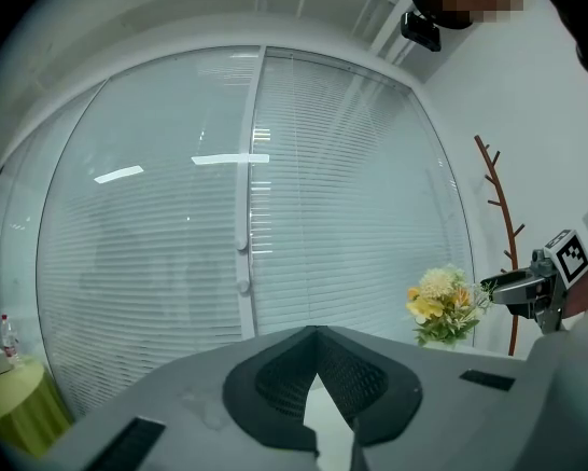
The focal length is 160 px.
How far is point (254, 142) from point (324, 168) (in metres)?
0.239

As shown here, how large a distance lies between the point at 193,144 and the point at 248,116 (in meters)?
0.204

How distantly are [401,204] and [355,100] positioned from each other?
545 millimetres

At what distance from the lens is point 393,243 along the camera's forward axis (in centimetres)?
49.0

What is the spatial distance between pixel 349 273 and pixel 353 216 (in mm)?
178

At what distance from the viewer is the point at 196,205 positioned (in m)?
0.421

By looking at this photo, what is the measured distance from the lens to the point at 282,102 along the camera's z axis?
0.543 meters

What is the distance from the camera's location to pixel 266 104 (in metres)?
0.530

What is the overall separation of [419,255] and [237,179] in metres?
0.671

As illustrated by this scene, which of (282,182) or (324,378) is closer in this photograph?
(324,378)

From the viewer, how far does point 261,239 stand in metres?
0.429

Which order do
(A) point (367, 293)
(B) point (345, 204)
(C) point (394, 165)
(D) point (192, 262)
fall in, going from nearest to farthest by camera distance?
(D) point (192, 262), (A) point (367, 293), (B) point (345, 204), (C) point (394, 165)

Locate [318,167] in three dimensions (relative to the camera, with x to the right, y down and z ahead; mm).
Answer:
(75, -220, 501)

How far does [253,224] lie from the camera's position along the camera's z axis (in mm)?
434

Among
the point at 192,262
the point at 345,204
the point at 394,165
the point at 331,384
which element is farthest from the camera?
the point at 394,165

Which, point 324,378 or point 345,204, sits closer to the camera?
point 324,378

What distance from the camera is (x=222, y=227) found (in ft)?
1.376

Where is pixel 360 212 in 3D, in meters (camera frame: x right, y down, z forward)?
(0.210, -0.075, 0.492)

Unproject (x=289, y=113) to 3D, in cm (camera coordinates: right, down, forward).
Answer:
(-2.7, -45.2, 53.4)

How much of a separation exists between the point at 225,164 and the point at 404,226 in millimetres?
630

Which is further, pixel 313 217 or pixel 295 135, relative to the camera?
pixel 295 135

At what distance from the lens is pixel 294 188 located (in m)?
0.473

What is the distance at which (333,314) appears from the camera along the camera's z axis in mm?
415
